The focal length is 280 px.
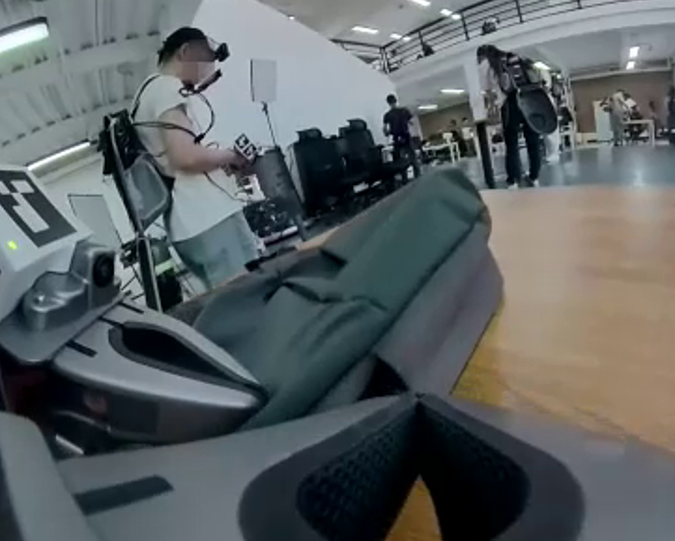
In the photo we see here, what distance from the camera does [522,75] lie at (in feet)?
5.732

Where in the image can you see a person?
(195, 139)

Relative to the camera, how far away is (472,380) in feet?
0.624

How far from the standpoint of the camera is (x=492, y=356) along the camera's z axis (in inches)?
7.97

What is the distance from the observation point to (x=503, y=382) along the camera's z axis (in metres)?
0.175
